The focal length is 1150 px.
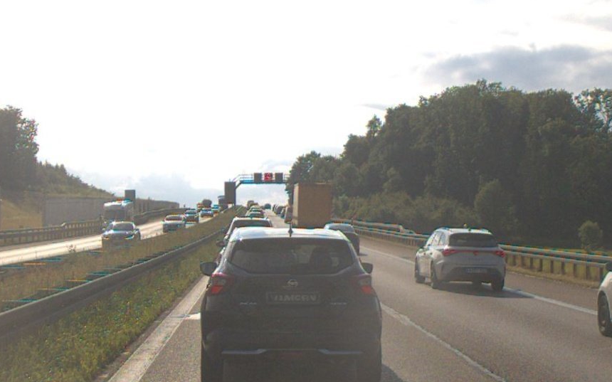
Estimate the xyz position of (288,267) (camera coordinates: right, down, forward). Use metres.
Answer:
(-0.16, 0.68, 10.65)

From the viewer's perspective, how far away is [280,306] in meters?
10.4

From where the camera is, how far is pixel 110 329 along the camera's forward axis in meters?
14.2

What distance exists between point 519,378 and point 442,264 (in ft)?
51.6

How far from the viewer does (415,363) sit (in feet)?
41.7

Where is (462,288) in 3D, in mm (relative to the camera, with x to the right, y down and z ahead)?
(3842, 2287, 28319)

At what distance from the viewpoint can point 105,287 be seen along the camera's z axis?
17.0m

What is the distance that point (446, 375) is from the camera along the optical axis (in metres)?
11.8

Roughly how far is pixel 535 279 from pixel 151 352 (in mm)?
21665

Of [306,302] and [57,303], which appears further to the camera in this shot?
[57,303]

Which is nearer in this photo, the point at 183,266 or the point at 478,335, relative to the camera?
the point at 478,335

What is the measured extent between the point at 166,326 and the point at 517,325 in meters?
5.48

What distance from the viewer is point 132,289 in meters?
19.6

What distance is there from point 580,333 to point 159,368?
7.24 m

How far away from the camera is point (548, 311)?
21164 millimetres

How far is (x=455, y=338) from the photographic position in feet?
51.4

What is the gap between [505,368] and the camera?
12.4 meters

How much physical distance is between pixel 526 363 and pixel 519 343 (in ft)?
7.05

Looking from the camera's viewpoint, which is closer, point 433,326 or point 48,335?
point 48,335

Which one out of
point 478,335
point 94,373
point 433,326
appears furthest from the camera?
point 433,326

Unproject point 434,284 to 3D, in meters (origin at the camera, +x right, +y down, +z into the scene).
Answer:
(3.21, 2.23, 28.78)

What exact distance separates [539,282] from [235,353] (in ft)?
73.2

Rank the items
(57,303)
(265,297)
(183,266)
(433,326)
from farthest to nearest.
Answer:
1. (183,266)
2. (433,326)
3. (57,303)
4. (265,297)
